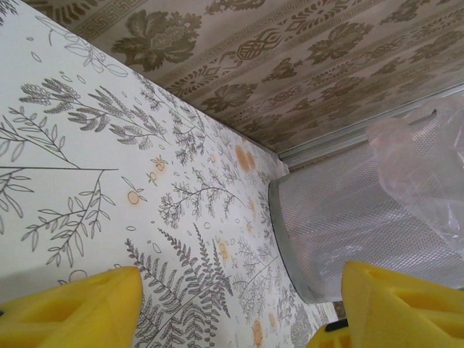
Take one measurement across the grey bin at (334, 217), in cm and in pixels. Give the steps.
Real span: about 17.2 cm
Edges: (286, 269), (410, 215)
Span in the image = sqrt((410 - 286)^2 + (269 - 215)^2) = 135 px
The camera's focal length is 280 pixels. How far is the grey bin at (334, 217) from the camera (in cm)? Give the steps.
Depth = focal length * real span / span in the image = 280 * 17.2 / 135 = 35.7 cm
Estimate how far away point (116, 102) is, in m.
0.181
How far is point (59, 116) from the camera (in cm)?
13.8
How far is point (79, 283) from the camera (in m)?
0.079
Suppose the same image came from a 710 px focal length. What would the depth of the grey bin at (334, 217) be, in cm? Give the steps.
Depth = focal length * real span / span in the image = 710 * 17.2 / 135 = 90.5 cm
